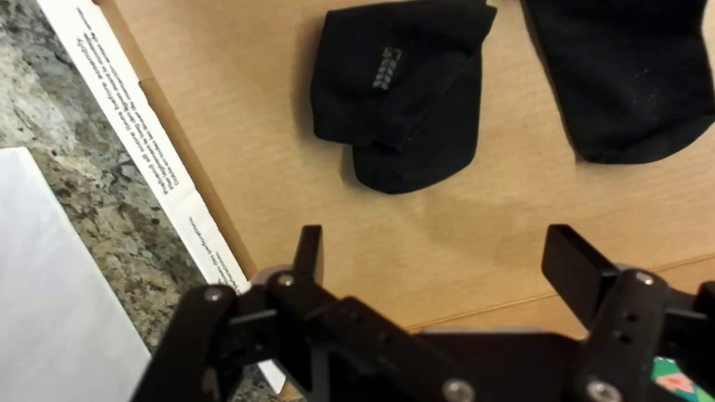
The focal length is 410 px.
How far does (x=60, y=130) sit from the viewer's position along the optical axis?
265mm

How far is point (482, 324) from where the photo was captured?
1.058 feet

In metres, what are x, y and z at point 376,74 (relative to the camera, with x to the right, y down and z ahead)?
(0.009, -0.070, 0.226)

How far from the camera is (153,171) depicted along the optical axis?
9.36 inches

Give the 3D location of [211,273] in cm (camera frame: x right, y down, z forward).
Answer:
(-9.7, 4.7, 26.8)

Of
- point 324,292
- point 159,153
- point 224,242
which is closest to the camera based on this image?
point 324,292

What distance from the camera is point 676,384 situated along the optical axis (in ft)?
0.83

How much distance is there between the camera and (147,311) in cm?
32.2

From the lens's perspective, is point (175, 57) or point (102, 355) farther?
point (102, 355)

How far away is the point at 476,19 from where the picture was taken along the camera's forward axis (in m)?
0.21

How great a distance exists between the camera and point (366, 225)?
0.940ft

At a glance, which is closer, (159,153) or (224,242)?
(159,153)

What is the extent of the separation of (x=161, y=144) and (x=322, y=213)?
4.27 inches

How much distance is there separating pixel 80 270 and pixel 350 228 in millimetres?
189

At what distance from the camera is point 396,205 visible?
28.0 cm

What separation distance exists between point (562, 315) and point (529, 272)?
43mm

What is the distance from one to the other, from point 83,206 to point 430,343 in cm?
28.8

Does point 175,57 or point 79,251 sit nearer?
point 175,57

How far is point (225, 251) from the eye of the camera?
28.2 cm

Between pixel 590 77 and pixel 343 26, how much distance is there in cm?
14.3

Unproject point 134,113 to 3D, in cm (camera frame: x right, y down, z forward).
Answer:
(-12.8, -5.0, 23.2)

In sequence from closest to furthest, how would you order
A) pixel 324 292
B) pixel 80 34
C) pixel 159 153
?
pixel 324 292, pixel 80 34, pixel 159 153

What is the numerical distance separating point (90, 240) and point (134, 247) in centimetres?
3.1
